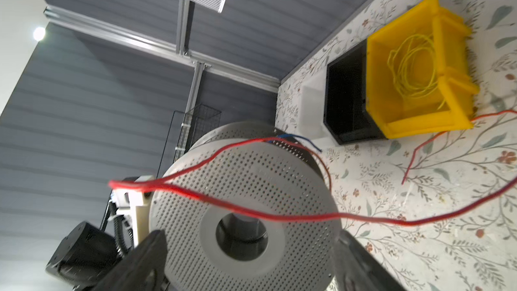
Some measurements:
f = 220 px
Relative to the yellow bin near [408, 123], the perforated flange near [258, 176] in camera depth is closer.
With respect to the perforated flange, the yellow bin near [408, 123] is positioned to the right in the frame.
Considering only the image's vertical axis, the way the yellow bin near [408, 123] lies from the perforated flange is up.
